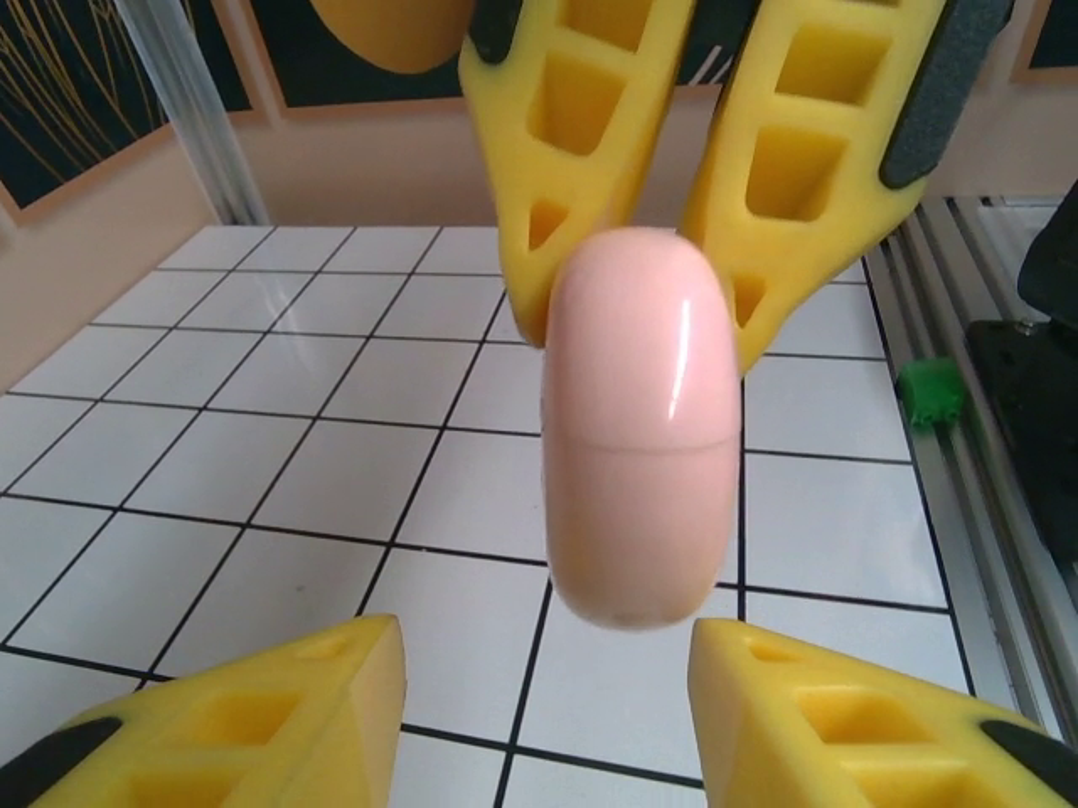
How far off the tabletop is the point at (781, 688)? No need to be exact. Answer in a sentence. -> Its height is 24 centimeters.
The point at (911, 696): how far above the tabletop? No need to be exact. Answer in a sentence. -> Its height is 24 centimeters.
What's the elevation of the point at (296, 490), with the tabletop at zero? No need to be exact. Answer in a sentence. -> Its height is 0 centimeters.
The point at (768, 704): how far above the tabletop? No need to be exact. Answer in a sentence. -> It's 24 centimeters up.
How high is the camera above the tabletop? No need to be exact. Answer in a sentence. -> The camera is at 31 centimeters.
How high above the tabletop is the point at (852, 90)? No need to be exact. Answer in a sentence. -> Its height is 28 centimeters.
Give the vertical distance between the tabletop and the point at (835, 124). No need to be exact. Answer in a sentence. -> It's 28 centimeters up.
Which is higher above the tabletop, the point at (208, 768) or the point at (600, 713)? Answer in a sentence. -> The point at (208, 768) is higher.
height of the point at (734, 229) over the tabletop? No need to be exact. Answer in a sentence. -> Its height is 27 centimeters.
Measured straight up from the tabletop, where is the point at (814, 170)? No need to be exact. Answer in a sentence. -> It's 27 centimeters up.
